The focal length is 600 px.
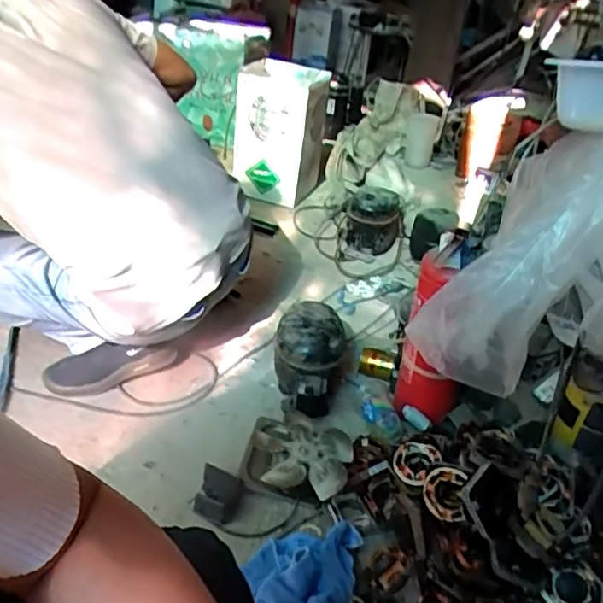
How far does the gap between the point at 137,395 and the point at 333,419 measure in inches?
15.98

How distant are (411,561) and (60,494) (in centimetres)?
69.5

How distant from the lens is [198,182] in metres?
1.014

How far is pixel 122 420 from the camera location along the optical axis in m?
1.164

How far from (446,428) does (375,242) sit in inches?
28.56

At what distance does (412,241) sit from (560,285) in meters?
1.082

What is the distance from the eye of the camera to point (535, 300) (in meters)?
0.620

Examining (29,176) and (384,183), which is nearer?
(29,176)

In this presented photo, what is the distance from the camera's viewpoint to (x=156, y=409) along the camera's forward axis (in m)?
1.205

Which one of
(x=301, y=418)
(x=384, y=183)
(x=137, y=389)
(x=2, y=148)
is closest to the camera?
(x=2, y=148)

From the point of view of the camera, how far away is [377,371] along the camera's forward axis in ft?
4.386

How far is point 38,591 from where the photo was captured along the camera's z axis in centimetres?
35.8

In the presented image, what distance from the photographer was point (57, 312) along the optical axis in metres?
1.041

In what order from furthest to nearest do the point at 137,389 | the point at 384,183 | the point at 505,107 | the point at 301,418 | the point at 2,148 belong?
the point at 505,107 > the point at 384,183 > the point at 137,389 > the point at 301,418 > the point at 2,148

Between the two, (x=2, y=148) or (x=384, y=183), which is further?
(x=384, y=183)

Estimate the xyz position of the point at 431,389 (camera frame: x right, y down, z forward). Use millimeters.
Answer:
(258, 174, 1184)

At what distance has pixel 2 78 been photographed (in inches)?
35.94

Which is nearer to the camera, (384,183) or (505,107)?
(384,183)

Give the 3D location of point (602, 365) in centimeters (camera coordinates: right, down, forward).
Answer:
(56.4, 12.1, 111.7)

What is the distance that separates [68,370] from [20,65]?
57.7cm

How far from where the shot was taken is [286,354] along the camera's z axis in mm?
1174

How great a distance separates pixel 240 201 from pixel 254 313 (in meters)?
0.414

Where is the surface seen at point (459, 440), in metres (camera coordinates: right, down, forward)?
(0.292, 0.256, 1.100)
